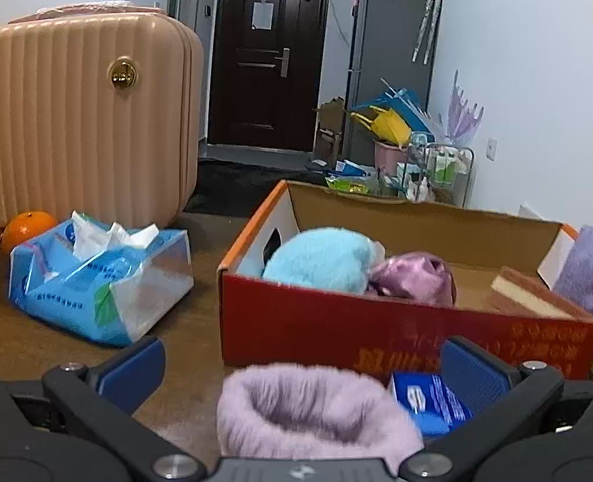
Input: What distance separates the pink suitcase near [69, 118] from the camera? Spell it out.
Output: fourteen inches
Input: What distance separates the tissue pack near [103, 282] from the camera? Spell it out.
Output: eleven inches
Input: What distance separates the red-and-orange cardboard box near [422, 333] from the camera? Spell it out.
Output: ten inches
Input: What distance separates the blue plush near [318, 261] from the camera? Spell it out.
Output: eleven inches
Input: What distance separates the small blue packet near [429, 403] from the camera? Spell it out.
Output: nine inches
